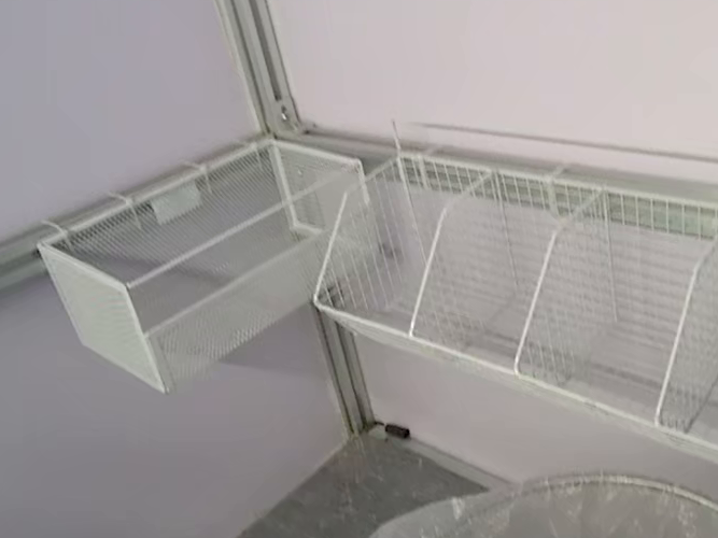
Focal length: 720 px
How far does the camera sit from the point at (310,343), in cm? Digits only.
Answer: 99
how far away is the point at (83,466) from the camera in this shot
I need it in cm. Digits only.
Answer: 81
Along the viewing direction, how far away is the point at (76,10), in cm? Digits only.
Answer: 75
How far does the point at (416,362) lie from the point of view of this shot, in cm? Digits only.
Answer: 92
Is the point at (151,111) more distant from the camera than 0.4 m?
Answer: Yes
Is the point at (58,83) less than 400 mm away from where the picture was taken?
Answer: No
